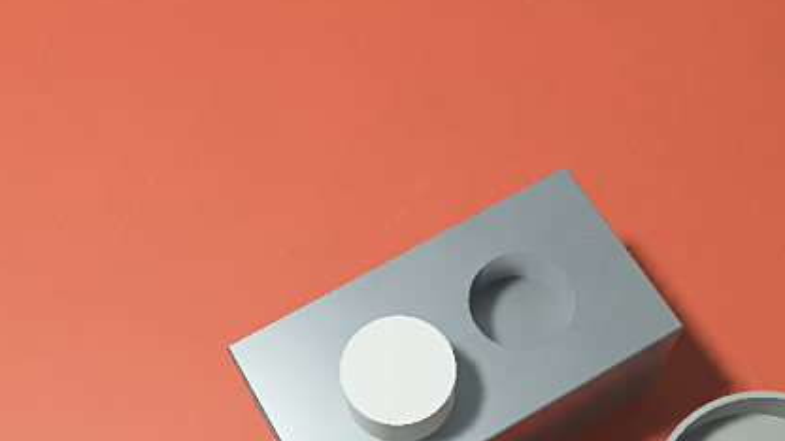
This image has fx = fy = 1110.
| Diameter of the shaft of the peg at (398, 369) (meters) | 0.030 |
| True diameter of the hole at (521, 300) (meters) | 0.030 |
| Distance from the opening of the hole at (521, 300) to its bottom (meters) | 0.016 |
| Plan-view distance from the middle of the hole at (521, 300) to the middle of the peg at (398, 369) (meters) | 0.042 |
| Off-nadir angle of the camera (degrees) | 28 |
